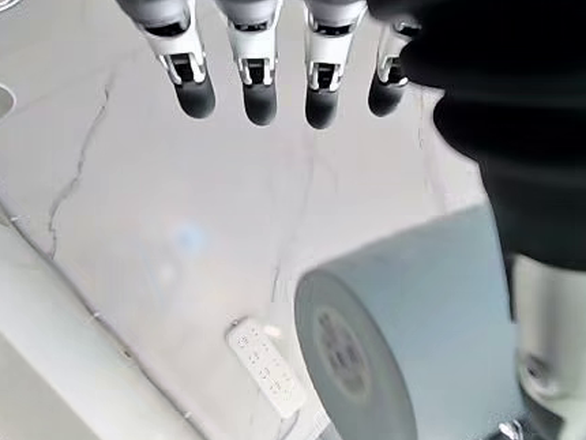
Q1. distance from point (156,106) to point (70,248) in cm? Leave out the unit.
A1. 31.2

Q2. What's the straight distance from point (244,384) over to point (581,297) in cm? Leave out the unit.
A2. 86.7

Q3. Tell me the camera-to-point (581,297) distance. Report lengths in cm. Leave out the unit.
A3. 8.8

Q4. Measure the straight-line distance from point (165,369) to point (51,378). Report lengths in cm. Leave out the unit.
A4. 56.1

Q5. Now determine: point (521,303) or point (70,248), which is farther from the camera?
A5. point (70,248)

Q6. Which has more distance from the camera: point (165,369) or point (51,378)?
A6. point (165,369)

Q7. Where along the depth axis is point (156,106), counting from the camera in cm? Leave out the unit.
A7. 86.5

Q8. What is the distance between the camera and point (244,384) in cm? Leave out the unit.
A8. 87.8

